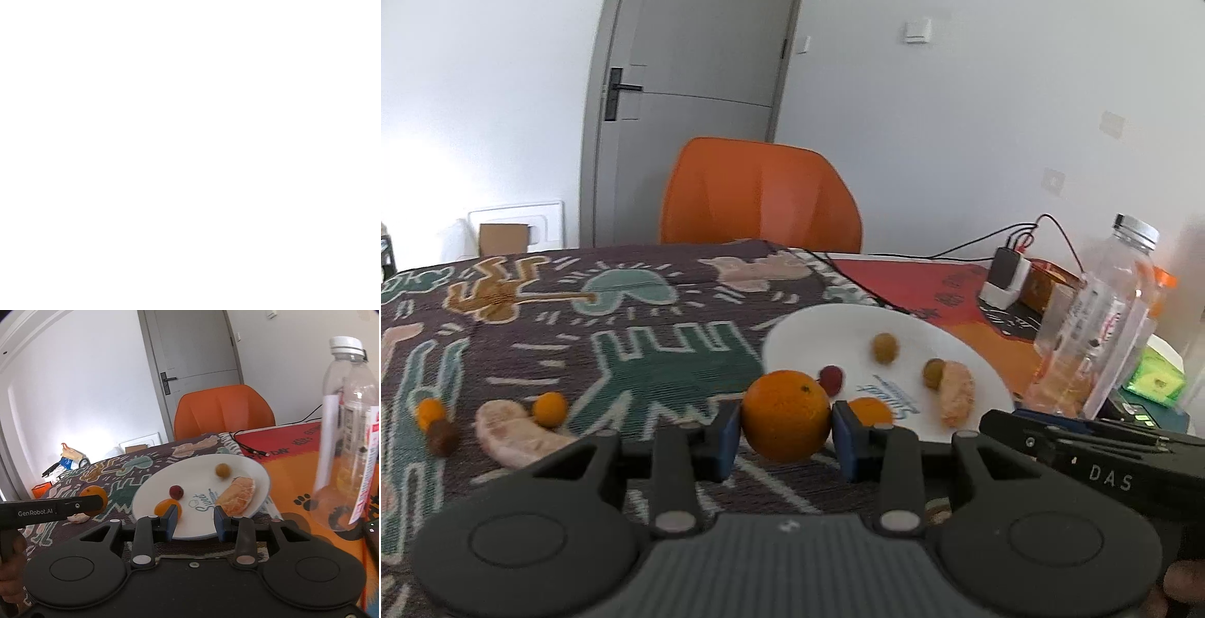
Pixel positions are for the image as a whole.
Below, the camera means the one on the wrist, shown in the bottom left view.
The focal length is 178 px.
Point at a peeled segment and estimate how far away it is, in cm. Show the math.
Pixel: (240, 498)
Edge pixels: (228, 486), (249, 505)
Span in the image = √((249 − 228)² + (505 − 486)²) = 28 px
Real span ≈ 3.8 cm
Distance from the camera = focal length × real span / span in the image = 178 × 3.8 / 28 = 24.2 cm
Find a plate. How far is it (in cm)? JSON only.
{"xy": [151, 485], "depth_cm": 30.5}
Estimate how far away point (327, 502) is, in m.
0.179
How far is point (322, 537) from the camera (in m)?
0.166
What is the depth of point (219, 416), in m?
0.841
